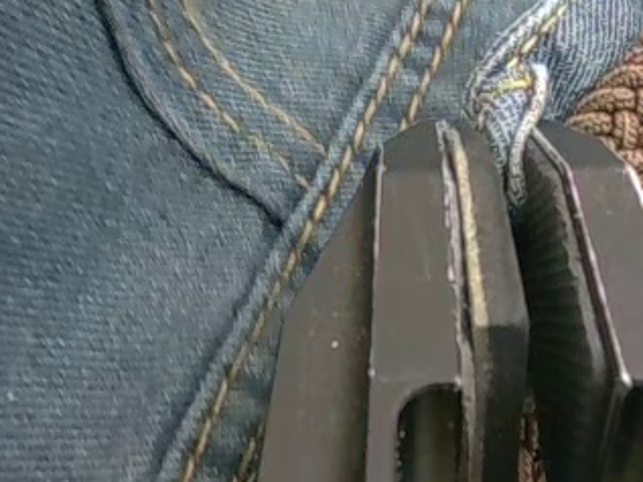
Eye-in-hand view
Distance of point 532,312 relative to point 177,314? Measure in centimetres. Leave out the unit.
4.3
Please tell me the depth of point 177,314 as seen from the camera. Measure in centimetres. Leave out the unit.
9.6
Next, the distance between point 134,128 and point 360,260. Measure in centimetres. Leave out the unit.
4.3
